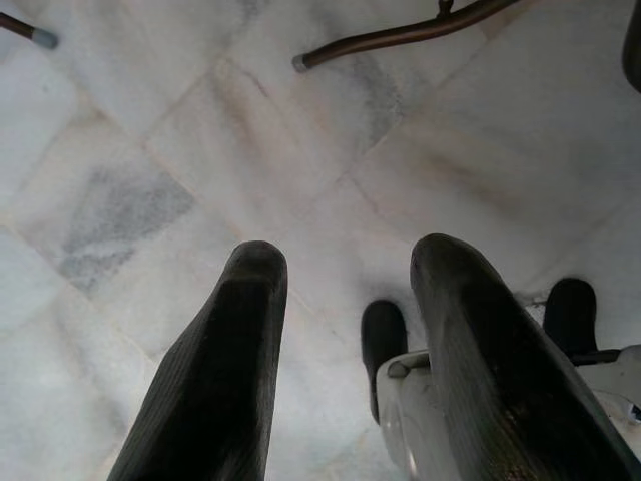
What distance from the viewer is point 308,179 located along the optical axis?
648mm

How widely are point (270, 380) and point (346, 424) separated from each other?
2.074 ft

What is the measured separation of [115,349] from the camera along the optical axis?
668mm

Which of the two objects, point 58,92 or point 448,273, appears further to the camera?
point 58,92

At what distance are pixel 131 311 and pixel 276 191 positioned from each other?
1.023ft

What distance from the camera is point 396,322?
0.620m

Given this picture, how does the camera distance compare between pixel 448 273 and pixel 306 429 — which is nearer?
pixel 448 273

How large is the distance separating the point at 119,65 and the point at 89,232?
0.927 ft

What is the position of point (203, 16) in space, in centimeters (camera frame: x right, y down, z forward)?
(-19.9, -36.4, 65.7)

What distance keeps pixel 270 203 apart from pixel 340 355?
0.265 m

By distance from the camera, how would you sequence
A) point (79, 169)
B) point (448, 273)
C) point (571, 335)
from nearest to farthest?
point (448, 273) → point (571, 335) → point (79, 169)

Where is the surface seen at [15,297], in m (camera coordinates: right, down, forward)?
(-0.526, 0.099, 0.680)

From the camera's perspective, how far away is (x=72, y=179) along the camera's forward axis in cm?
67.2

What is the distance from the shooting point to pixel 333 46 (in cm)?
61.5

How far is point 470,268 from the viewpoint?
8.5 cm

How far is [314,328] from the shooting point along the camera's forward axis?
2.119 ft

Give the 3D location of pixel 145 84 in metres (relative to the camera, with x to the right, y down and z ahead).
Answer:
(-0.297, -0.254, 0.664)

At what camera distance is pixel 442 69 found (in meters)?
0.636

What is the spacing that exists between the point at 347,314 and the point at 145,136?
1.439 ft

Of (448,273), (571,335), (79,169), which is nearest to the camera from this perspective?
(448,273)

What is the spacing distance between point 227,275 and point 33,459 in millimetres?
843

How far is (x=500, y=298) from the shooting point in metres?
0.073
